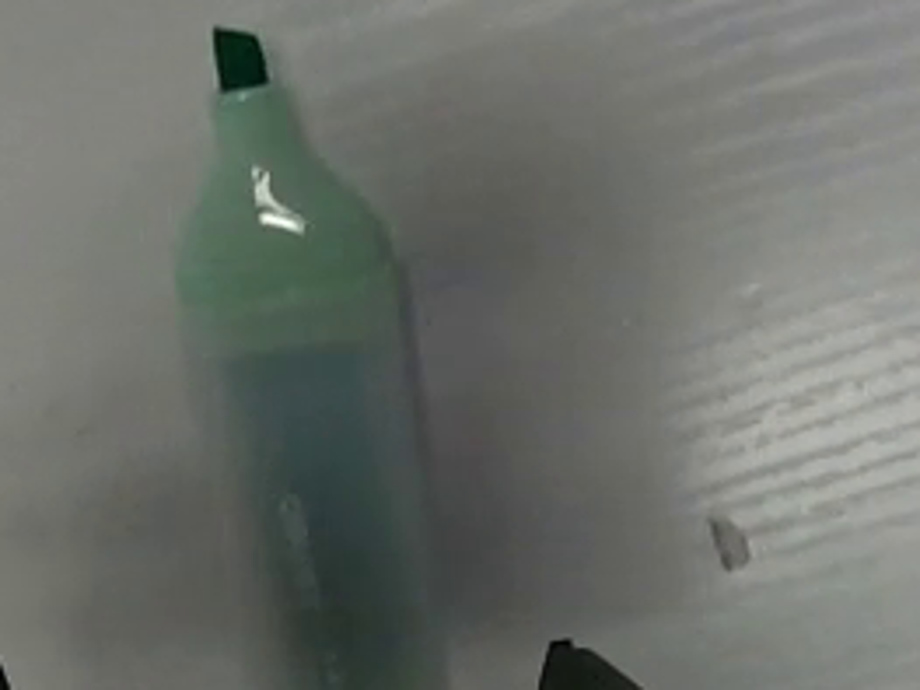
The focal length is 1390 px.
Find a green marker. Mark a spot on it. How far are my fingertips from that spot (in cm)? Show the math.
Where the fingertips would meet: at (273, 683), depth ≈ 14.9 cm
Green marker: at (316, 495), depth ≈ 16.5 cm
Forward = object depth - fingertip depth = 16.5 - 14.9 = 1.6 cm
Right of the fingertips ≈ 0.5 cm
Down from the fingertips ≈ -2.0 cm
Distance = √(forward² + right² + down²) = √(1.6² + 0.5² + (-2.0)²) = 2.6 cm
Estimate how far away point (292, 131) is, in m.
0.148
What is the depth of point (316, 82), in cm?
14.7
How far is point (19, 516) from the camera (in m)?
0.172
